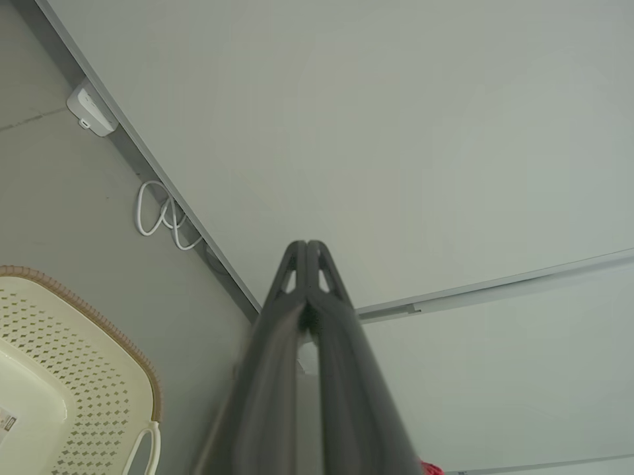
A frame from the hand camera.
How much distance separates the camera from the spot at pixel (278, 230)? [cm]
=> Estimated at 78.4 cm.
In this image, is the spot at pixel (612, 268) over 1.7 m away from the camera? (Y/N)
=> N.
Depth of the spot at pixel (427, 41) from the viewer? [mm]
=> 525 mm or so.
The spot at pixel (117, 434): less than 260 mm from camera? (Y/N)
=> N.
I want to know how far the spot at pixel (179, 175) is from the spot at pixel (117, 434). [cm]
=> Somewhere around 49.2 cm.
